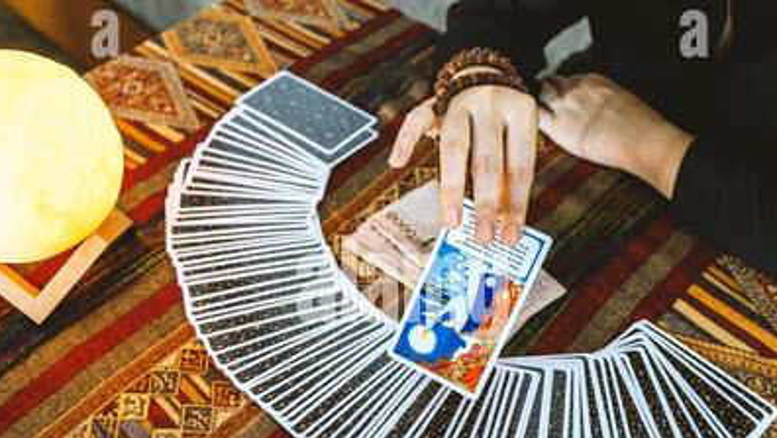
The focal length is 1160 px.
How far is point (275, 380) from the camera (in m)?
0.744
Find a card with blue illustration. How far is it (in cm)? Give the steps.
Pixel: (467, 305)
Edges: (428, 376), (524, 228)
Span in pixels = √((524 - 428)² + (376 - 228)²) = 176 px
Actual span ≈ 11.5 cm
Distance from the camera = focal length × actual span / span in pixels = 1160 × 11.5 / 176 = 75.8 cm
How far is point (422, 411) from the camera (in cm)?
73.9
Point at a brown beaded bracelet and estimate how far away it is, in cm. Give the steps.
Pixel: (473, 79)
Edges: (434, 87), (513, 65)
Span in pixels = √((513 - 434)² + (87 - 65)²) = 82 px
Actual span ≈ 5.9 cm
Distance from the camera = focal length × actual span / span in pixels = 1160 × 5.9 / 82 = 83.5 cm
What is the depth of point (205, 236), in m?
0.812
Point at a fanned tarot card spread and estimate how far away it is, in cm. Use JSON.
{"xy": [438, 344], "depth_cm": 75.1}
